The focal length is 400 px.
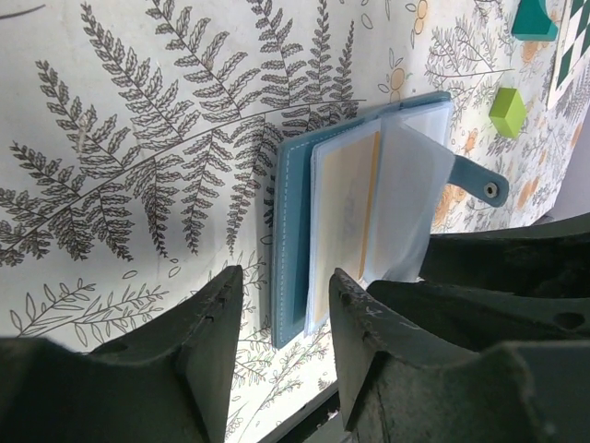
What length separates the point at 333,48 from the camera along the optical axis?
165 mm

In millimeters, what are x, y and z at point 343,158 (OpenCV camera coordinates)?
(21, -28, 175)

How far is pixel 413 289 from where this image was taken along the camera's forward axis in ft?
0.56

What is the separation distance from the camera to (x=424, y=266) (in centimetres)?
21.0

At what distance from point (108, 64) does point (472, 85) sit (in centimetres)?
25.2

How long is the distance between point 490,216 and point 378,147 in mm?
276

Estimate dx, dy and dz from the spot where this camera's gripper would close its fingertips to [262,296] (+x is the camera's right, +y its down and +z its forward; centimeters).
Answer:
(-1.1, 1.5, 3.5)

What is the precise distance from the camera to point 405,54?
0.21 m

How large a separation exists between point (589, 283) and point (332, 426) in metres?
0.20

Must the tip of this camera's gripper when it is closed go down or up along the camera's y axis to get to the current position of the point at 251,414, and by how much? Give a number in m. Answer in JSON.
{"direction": "down", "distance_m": 0.083}

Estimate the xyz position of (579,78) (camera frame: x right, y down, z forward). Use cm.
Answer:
(36.5, -18.3, 51.1)

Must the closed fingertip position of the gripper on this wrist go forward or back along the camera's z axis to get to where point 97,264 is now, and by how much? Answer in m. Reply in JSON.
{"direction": "back", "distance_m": 0.029}

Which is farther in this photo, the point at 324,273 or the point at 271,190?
the point at 324,273

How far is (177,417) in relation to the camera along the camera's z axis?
0.06 m

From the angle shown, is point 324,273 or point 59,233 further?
point 324,273

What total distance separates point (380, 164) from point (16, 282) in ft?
0.53

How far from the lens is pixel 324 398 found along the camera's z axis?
0.27m

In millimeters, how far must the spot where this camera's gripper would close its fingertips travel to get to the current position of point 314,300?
50

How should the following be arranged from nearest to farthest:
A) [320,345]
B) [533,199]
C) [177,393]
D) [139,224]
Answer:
[177,393], [139,224], [320,345], [533,199]

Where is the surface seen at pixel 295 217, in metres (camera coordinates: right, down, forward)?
(0.000, -0.002, 0.166)

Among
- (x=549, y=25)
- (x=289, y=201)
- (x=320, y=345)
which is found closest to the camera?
(x=289, y=201)

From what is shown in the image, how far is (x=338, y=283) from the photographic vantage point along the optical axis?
0.12 m

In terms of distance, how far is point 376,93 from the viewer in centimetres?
19.8

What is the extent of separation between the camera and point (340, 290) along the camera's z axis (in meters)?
0.12

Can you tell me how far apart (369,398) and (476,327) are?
99 mm

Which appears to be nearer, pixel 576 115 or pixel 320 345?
pixel 320 345

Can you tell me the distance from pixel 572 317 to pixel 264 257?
117 mm
